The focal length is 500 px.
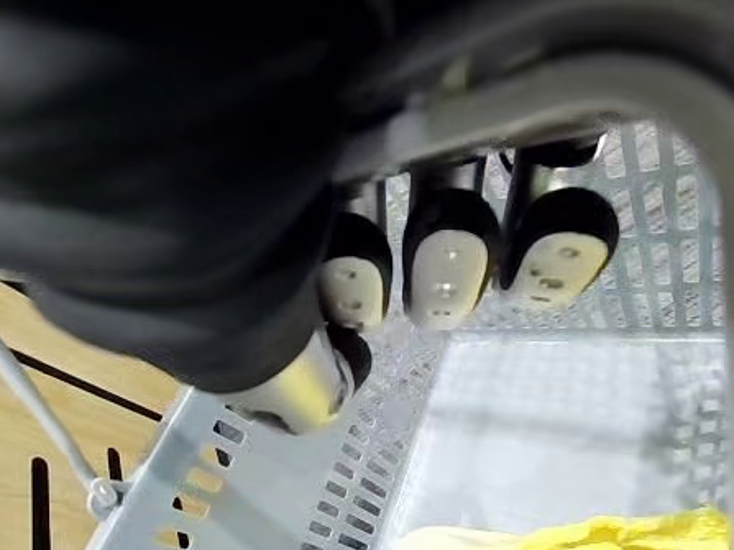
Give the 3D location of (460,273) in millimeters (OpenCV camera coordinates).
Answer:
(18, 0, 95)

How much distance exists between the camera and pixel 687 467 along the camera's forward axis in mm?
263

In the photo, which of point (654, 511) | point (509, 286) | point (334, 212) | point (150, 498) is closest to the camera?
point (334, 212)

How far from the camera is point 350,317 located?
0.102 metres

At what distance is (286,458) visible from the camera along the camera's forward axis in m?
0.254

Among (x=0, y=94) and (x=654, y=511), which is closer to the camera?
(x=0, y=94)

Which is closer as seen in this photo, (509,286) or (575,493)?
(509,286)

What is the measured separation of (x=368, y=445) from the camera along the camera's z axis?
0.313m

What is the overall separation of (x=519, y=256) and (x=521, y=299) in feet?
0.047

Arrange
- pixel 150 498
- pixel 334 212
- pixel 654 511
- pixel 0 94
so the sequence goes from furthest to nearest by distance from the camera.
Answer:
1. pixel 654 511
2. pixel 150 498
3. pixel 334 212
4. pixel 0 94

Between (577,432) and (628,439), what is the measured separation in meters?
0.029

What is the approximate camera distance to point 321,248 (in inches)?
2.89

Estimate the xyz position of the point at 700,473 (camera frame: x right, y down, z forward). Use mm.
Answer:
(174, 104, 254)

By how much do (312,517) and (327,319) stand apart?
0.222 meters

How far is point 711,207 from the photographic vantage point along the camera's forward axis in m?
0.224

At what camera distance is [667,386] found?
28.9cm

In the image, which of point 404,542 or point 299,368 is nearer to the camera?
point 299,368

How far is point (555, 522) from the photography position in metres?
0.285

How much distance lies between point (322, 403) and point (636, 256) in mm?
214

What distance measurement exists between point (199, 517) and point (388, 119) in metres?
0.213

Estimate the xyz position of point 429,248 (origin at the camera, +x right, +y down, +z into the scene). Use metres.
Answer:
(0.011, -0.005, 0.092)

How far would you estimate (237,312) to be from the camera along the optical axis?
0.068 metres
